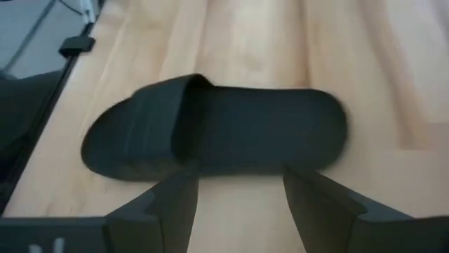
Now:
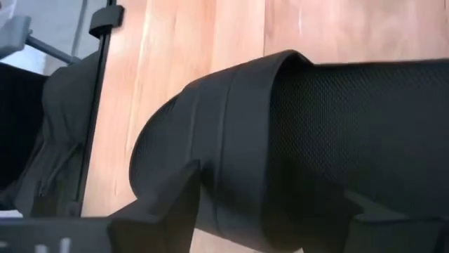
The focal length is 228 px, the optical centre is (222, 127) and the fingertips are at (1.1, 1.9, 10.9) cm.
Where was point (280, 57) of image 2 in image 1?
[188, 77]
